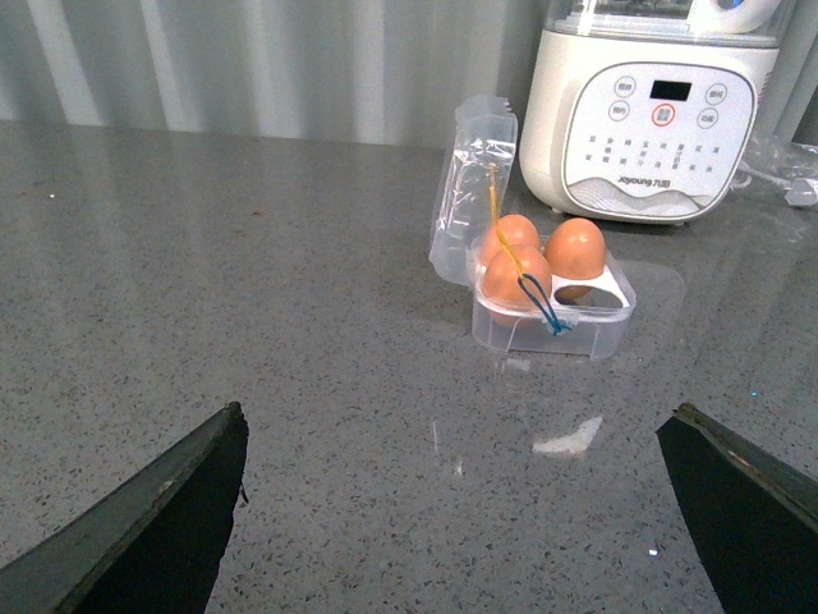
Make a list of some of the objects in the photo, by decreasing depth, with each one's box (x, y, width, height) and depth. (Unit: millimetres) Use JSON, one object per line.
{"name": "clear plastic bag", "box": [731, 132, 87, 75], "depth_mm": 618}
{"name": "white kitchen appliance", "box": [519, 0, 273, 224], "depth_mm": 433}
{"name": "brown egg", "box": [479, 214, 62, 52], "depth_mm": 339}
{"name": "brown egg", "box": [544, 217, 63, 84], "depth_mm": 337}
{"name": "brown egg", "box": [482, 246, 70, 80], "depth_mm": 306}
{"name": "clear plastic egg carton", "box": [469, 244, 168, 117], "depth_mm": 304}
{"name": "clear plastic bag", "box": [429, 95, 89, 190], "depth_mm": 259}

